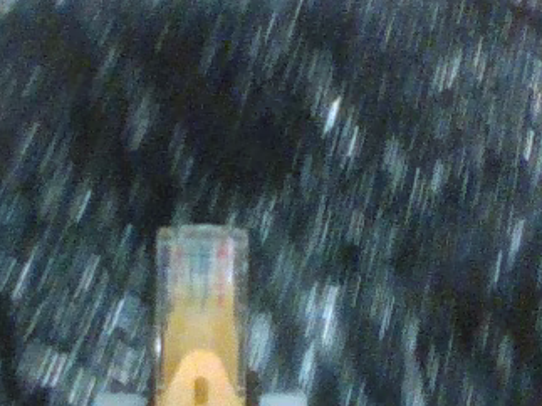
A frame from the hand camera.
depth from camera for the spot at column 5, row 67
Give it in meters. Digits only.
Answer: 0.152
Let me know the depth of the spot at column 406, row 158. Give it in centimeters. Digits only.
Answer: 16.8
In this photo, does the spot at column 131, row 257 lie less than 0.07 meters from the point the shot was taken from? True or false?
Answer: false
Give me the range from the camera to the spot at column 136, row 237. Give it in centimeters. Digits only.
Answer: 16.4
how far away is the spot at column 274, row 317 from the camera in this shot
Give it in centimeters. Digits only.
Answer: 17.3
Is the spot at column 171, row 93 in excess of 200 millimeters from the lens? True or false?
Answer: false
